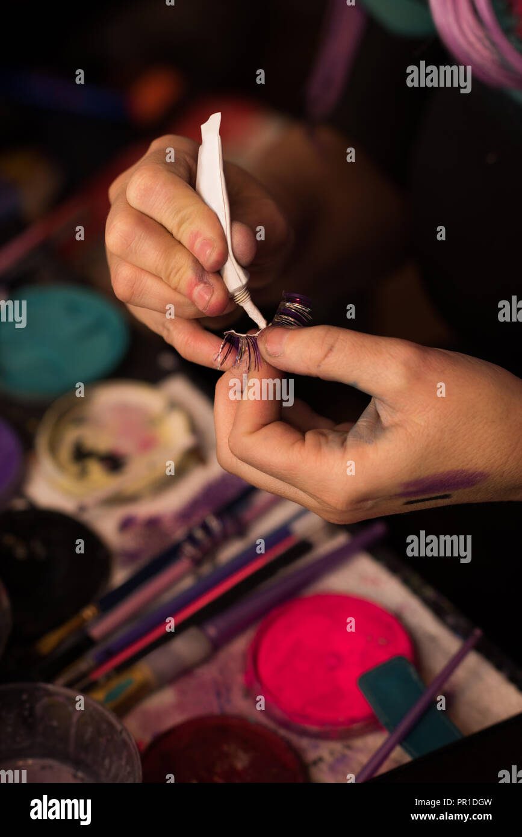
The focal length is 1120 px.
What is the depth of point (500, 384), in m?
0.418
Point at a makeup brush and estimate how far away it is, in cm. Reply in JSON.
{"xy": [227, 624], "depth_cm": 49.3}
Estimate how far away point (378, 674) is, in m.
0.475
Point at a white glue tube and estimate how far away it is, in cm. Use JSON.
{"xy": [221, 208], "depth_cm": 43.3}
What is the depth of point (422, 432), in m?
0.412
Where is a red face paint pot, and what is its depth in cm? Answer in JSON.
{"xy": [322, 661], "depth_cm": 48.9}
